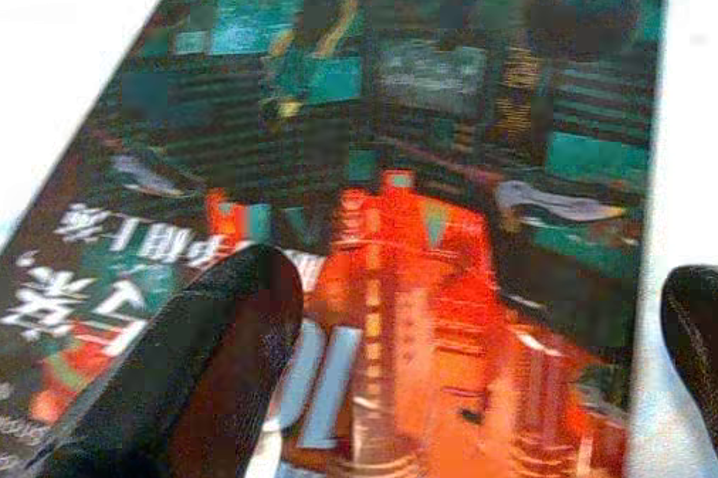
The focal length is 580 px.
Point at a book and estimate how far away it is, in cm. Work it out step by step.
Location: (413, 111)
Opposite edges: (20, 224), (637, 272)
Size in pixels = sqrt((637 - 20)^2 + (272 - 224)^2) = 619 px
True size: about 14.1 cm
Distance from the camera = focal length * true size / size in pixels = 580 * 14.1 / 619 = 13.2 cm
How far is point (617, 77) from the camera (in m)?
0.14
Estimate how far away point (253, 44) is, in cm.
16.1
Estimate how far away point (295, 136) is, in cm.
14.1
